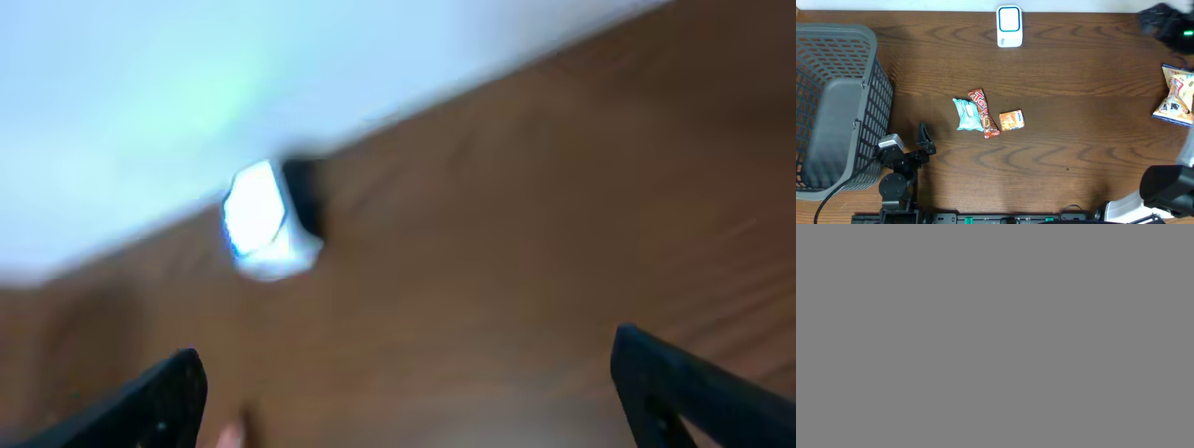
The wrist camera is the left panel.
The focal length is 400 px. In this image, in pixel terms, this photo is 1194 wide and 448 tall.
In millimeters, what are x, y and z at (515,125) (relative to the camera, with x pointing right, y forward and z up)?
(134, 444, 107)

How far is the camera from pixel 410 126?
511 millimetres

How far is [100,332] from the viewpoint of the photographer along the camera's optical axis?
0.74 metres

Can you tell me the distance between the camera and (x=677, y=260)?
342mm

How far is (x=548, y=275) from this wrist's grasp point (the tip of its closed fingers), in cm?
33.0

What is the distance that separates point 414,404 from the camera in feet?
1.38

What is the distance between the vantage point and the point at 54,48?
0.35 metres

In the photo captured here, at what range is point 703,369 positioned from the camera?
0.07 metres

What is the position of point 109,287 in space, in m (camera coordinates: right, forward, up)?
(-0.541, 0.761, -0.125)

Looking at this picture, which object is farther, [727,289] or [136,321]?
[136,321]

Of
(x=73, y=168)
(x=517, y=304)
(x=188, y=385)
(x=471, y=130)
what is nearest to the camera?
(x=188, y=385)

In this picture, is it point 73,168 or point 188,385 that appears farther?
point 73,168

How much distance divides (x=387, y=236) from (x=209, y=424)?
0.37 m

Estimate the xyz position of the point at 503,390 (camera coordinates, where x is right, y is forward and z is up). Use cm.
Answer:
(10.4, 38.3, -16.0)

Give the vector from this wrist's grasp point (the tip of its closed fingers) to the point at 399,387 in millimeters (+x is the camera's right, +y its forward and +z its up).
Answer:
(6, 339, -143)

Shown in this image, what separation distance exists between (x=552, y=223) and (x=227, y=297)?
0.46 m

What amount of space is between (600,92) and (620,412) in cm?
40.0

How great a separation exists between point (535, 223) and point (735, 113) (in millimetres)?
192

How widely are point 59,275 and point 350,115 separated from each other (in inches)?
32.28

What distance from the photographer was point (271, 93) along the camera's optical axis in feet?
1.42

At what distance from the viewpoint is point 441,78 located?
451 mm

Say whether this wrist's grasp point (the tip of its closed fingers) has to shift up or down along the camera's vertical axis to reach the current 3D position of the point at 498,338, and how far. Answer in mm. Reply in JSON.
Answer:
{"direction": "down", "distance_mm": 79}

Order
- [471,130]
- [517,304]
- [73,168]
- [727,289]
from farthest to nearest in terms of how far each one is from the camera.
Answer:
[73,168] > [471,130] > [517,304] > [727,289]

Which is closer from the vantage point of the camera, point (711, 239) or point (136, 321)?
point (711, 239)

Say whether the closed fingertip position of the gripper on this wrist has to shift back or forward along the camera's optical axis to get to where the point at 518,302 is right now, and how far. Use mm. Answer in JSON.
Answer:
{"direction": "forward", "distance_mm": 301}

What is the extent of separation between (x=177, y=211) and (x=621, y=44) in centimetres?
67.3

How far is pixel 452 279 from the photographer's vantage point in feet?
1.43
